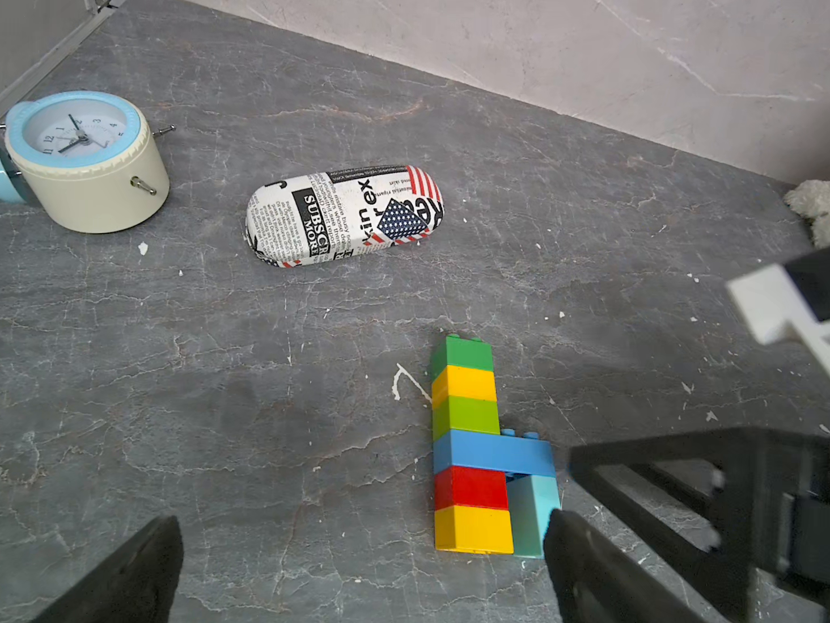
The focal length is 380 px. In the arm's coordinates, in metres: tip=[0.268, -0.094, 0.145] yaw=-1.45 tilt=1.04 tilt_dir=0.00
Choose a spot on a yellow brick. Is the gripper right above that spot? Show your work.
Yellow brick: pixel (473, 530)
Spot straight below the gripper: (313, 562)
Error right in the picture ≈ 0.079 m
Error up in the picture ≈ 0.013 m
Picture right, in the arm's axes = (cos(yaw), sin(yaw)) = (cos(-1.45), sin(-1.45)) = (0.121, -0.993)
Picture up, in the arm's axes = (-sin(yaw), cos(yaw)) = (0.993, 0.121)
Move = error right × picture right + error up × picture up = 0.079 × (0.121, -0.993) + 0.013 × (0.993, 0.121) = (0.022, -0.077) m
New position = tip + move = (0.268, -0.094) + (0.022, -0.077) = (0.290, -0.171) m
Distance to move = √(0.022² + (-0.077)²) = 0.080 m
Lined up (within 0.02 m)? 0.080 ≥ 0.02, so no
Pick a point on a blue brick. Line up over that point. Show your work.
Blue brick: pixel (473, 450)
Spot straight below the gripper: (313, 562)
Error right in the picture ≈ 0.084 m
Error up in the picture ≈ 0.051 m
Picture right, in the arm's axes = (cos(yaw), sin(yaw)) = (cos(-1.45), sin(-1.45)) = (0.121, -0.993)
Picture up, in the arm's axes = (-sin(yaw), cos(yaw)) = (0.993, 0.121)
Move = error right × picture right + error up × picture up = 0.084 × (0.121, -0.993) + 0.051 × (0.993, 0.121) = (0.061, -0.077) m
New position = tip + move = (0.268, -0.094) + (0.061, -0.077) = (0.329, -0.171) m
Distance to move = √(0.061² + (-0.077)²) = 0.098 m
Already lined up (within 0.02 m)? 0.098 ≥ 0.02, so no
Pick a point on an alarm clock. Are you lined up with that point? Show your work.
Alarm clock: pixel (79, 159)
Spot straight below the gripper: (313, 562)
Error right in the picture ≈ -0.164 m
Error up in the picture ≈ 0.197 m
Picture right, in the arm's axes = (cos(yaw), sin(yaw)) = (cos(-1.45), sin(-1.45)) = (0.121, -0.993)
Picture up, in the arm's axes = (-sin(yaw), cos(yaw)) = (0.993, 0.121)
Move = error right × picture right + error up × picture up = -0.164 × (0.121, -0.993) + 0.197 × (0.993, 0.121) = (0.176, 0.187) m
New position = tip + move = (0.268, -0.094) + (0.176, 0.187) = (0.444, 0.093) m
Distance to move = √(0.176² + 0.187²) = 0.257 m
Lined up (within 0.02 m)? 0.257 ≥ 0.02, so no
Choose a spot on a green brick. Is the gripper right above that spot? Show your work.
Green brick: pixel (461, 412)
Spot straight below the gripper: (313, 562)
Error right in the picture ≈ 0.080 m
Error up in the picture ≈ 0.072 m
Picture right, in the arm's axes = (cos(yaw), sin(yaw)) = (cos(-1.45), sin(-1.45)) = (0.121, -0.993)
Picture up, in the arm's axes = (-sin(yaw), cos(yaw)) = (0.993, 0.121)
Move = error right × picture right + error up × picture up = 0.080 × (0.121, -0.993) + 0.072 × (0.993, 0.121) = (0.081, -0.071) m
New position = tip + move = (0.268, -0.094) + (0.081, -0.071) = (0.349, -0.165) m
Distance to move = √(0.081² + (-0.071)²) = 0.108 m
Lined up (within 0.02 m)? 0.108 ≥ 0.02, so no
